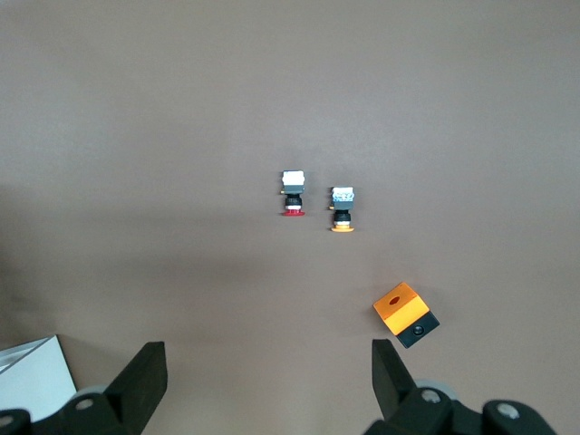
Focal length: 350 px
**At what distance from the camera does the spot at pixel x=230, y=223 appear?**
622 millimeters

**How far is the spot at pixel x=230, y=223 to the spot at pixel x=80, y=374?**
409 millimeters

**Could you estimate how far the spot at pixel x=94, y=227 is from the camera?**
619 millimeters

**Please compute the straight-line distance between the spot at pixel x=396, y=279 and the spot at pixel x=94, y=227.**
550 millimeters

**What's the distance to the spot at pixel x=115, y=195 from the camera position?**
612 millimeters

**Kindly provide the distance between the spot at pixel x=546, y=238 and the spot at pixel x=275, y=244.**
491 millimeters

